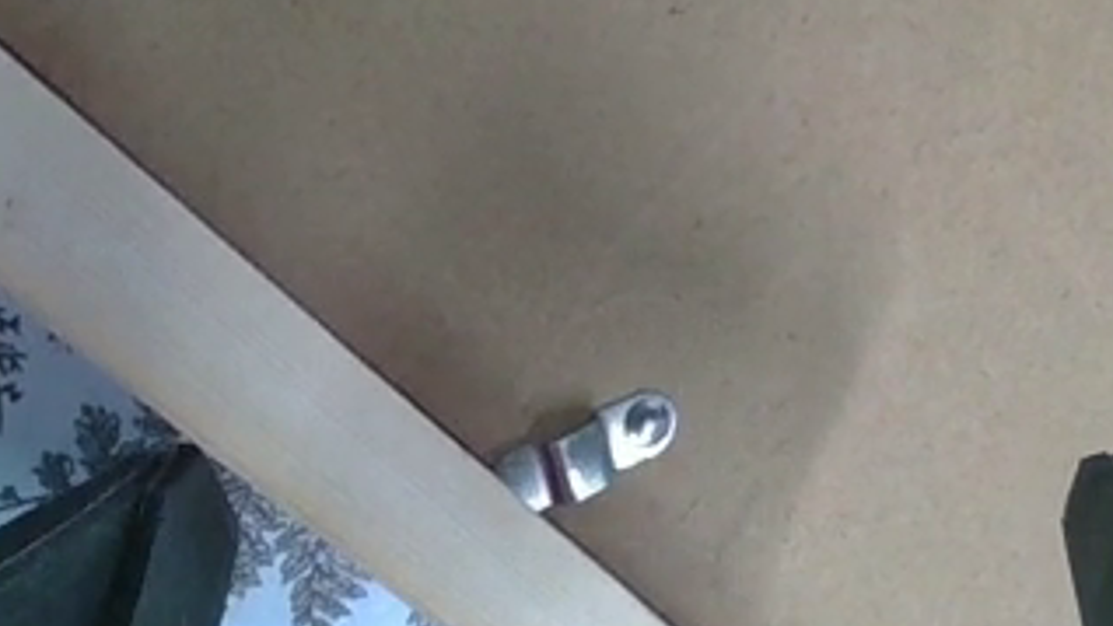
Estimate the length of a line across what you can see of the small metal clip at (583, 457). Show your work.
True size: about 2.1 cm
Edge pixels: (512, 490), (677, 415)
Apparent size = sqrt((677 - 512)^2 + (490 - 415)^2) = 181 px
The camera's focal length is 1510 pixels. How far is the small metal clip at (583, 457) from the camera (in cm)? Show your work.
Distance from the camera = focal length * true size / apparent size = 1510 * 2.1 / 181 = 17.5 cm
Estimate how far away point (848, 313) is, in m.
0.181
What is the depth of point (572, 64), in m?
0.157
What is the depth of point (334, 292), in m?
0.150
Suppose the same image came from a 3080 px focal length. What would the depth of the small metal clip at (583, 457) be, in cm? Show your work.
Distance from the camera = focal length * true size / apparent size = 3080 * 2.1 / 181 = 35.7 cm
